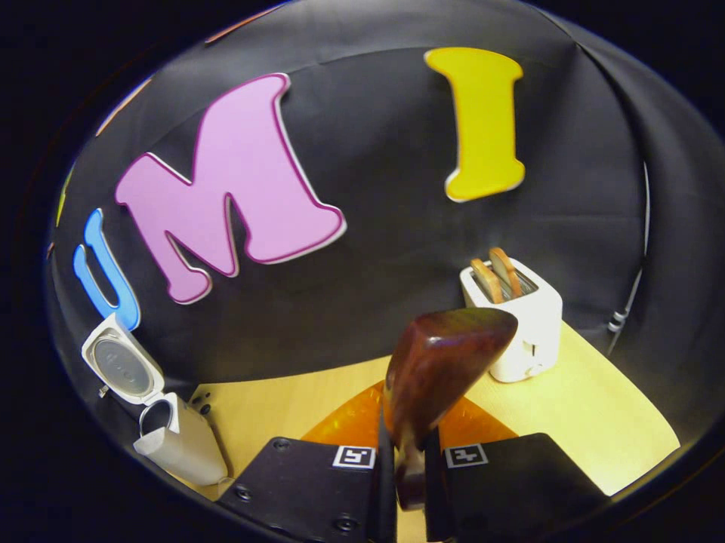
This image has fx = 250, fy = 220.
The white toaster at 526,323 is less than 20 inches from camera, true?
[a] No [b] Yes
b
The wooden spoon at 436,378 is less than 1.2 inches from camera, true?
[a] Yes [b] No
b
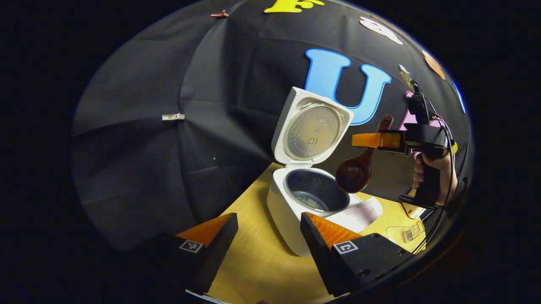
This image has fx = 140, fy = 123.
The spot at 376,129 is less than 32 inches from camera, true?
[a] Yes [b] No
a
The white rice cooker at 287,207 is less than 14 inches from camera, true?
[a] No [b] Yes
b
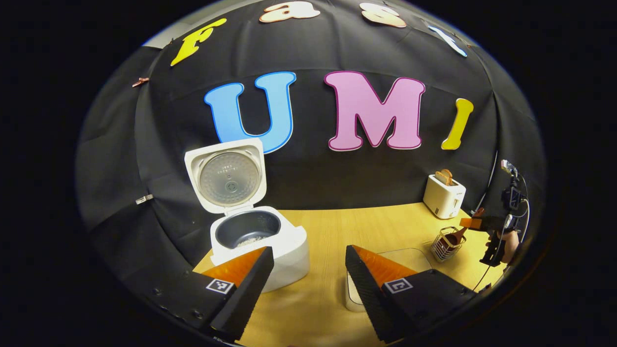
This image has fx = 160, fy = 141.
The spot at 372,259 is less than 8 inches from camera, true?
[a] Yes [b] No
a
The spot at 217,186 is less than 40 inches from camera, true?
[a] No [b] Yes
b
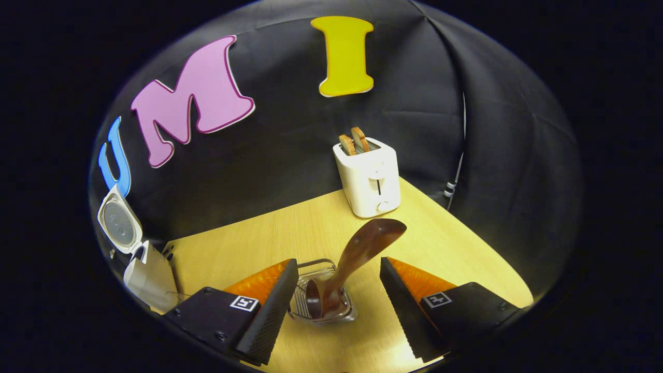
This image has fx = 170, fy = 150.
The spot at 435,169 is less than 40 inches from camera, true?
[a] No [b] Yes
b
The white toaster at 371,176 is less than 32 inches from camera, true?
[a] No [b] Yes
b
